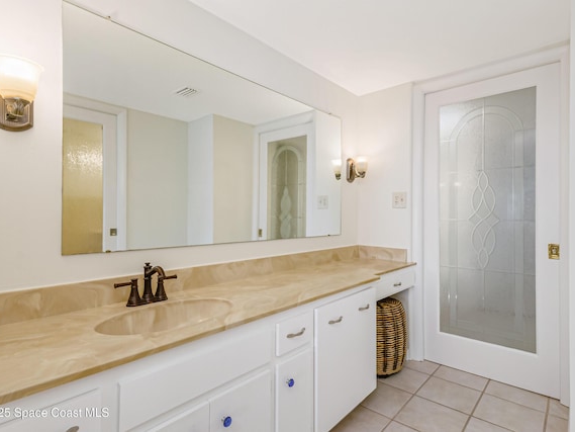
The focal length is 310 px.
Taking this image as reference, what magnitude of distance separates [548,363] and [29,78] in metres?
3.14

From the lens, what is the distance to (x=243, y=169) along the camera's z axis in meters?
1.93

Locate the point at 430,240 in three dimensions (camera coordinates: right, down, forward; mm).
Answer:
(1198, 202, 2557)

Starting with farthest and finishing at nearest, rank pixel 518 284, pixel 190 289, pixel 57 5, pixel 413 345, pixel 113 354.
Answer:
pixel 413 345 > pixel 518 284 > pixel 190 289 > pixel 57 5 > pixel 113 354

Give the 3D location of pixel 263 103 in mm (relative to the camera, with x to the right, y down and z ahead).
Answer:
(-154, -724, 2014)

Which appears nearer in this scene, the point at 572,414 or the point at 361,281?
the point at 572,414

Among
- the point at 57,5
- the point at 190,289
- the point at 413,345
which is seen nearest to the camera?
the point at 57,5

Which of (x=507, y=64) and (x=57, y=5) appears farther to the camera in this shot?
(x=507, y=64)

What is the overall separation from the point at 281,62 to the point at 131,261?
1.56m

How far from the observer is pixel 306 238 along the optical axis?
2.33 meters

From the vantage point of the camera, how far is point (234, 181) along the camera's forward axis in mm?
1888

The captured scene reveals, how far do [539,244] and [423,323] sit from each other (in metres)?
1.03

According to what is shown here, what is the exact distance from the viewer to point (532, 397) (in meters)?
2.02

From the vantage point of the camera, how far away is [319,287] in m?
1.65

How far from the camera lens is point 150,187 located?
5.04ft

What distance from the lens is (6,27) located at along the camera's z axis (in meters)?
1.14

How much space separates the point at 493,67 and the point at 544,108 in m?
0.46

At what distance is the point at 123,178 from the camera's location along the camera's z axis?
4.74ft

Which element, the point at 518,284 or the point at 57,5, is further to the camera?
the point at 518,284

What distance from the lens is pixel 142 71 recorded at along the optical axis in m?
1.50

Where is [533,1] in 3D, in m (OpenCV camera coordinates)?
(1.26, -1.10, 1.55)

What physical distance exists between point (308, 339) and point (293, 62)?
1.82 metres

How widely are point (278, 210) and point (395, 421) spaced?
1.46 metres
